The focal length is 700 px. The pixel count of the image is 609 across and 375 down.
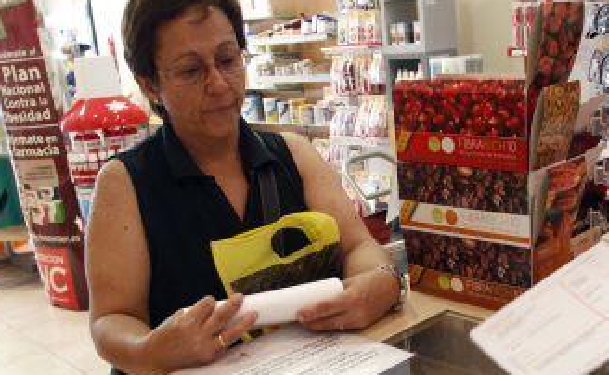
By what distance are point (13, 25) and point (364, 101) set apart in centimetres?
235

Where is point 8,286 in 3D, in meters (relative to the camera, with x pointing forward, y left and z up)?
(6.00, 2.35, -0.81)

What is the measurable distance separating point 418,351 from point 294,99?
5553 millimetres

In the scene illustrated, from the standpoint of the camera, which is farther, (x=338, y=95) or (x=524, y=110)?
(x=338, y=95)

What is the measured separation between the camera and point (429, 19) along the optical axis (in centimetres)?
481

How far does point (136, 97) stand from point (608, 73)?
713 cm

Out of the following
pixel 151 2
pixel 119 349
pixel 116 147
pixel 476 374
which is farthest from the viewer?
pixel 116 147

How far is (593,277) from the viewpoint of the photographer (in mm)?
1168

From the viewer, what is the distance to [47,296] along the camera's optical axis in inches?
215

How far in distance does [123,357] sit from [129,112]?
116 inches

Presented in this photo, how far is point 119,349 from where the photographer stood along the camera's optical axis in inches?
56.9

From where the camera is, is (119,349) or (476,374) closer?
(476,374)

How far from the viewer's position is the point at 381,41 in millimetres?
5049

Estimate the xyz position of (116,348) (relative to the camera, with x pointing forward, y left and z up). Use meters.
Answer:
(1.46, 0.37, -0.33)

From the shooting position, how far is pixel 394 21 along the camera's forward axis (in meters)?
5.07

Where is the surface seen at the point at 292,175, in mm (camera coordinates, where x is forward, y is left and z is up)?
(1935, 28, 31)

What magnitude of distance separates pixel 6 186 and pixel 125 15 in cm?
413

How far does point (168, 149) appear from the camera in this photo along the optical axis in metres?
1.82

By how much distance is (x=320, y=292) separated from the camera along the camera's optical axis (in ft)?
4.39

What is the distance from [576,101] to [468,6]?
3999mm

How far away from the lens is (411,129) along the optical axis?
151 cm

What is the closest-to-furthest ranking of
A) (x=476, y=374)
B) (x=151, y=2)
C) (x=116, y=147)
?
1. (x=476, y=374)
2. (x=151, y=2)
3. (x=116, y=147)

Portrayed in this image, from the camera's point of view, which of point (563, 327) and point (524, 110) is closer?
point (563, 327)
